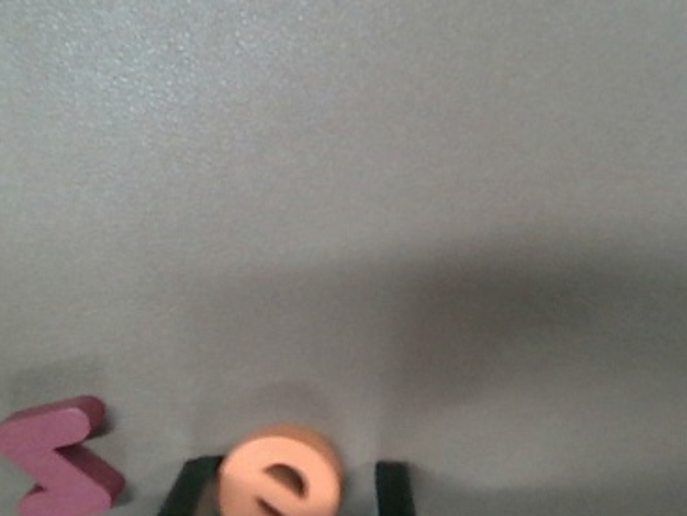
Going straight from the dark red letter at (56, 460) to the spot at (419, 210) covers 3.7 in.
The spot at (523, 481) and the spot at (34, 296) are 4.4 in apart.
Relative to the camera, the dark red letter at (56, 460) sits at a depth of 6.1 in.
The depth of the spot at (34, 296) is 6.2 in.
